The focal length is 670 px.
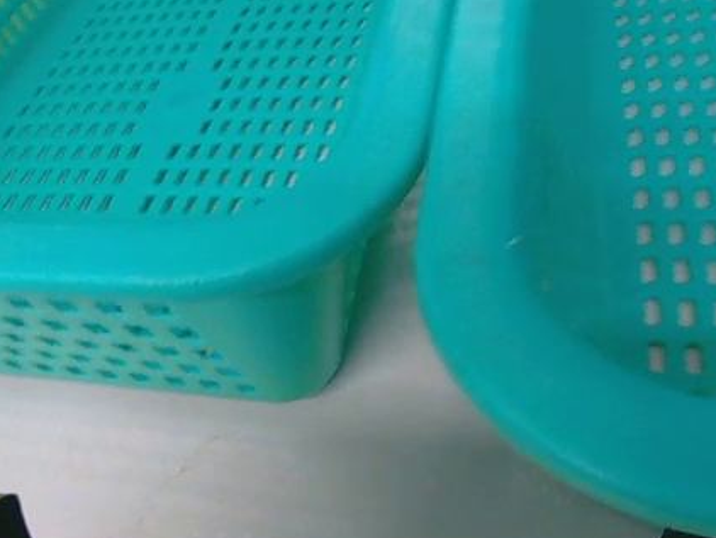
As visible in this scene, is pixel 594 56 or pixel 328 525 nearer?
pixel 328 525

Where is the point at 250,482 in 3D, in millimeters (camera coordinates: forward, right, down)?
(175, -29, 57)

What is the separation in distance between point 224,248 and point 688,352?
0.145 metres

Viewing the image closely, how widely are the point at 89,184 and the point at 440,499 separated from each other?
186 millimetres

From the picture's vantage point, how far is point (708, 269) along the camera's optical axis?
197mm

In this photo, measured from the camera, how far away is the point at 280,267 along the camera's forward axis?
86 millimetres

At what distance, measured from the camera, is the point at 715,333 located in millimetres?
182

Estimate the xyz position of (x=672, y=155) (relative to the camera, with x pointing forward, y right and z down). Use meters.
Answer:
(0.227, 0.105, -0.038)

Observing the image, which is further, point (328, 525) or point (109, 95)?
point (109, 95)

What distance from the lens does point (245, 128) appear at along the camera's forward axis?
0.275 m

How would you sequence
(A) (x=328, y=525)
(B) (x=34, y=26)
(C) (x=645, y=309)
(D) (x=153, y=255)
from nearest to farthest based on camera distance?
1. (D) (x=153, y=255)
2. (A) (x=328, y=525)
3. (C) (x=645, y=309)
4. (B) (x=34, y=26)

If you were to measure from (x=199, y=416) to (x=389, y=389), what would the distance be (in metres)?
0.056

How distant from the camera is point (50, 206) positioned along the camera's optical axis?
260mm

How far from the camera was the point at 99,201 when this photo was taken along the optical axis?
25.7 centimetres

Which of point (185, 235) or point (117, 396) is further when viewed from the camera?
point (117, 396)

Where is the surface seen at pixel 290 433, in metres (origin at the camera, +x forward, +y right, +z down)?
(0.183, -0.019, 0.046)

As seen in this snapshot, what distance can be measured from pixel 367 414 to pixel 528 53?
0.108 m

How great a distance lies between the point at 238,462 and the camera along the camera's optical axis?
179 millimetres

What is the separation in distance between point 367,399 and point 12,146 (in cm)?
20.8

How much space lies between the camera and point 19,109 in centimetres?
30.6

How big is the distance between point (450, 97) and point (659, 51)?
20.3 cm

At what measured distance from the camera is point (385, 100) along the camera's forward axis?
0.100 m

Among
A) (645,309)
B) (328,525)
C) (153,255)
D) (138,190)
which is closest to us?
(153,255)
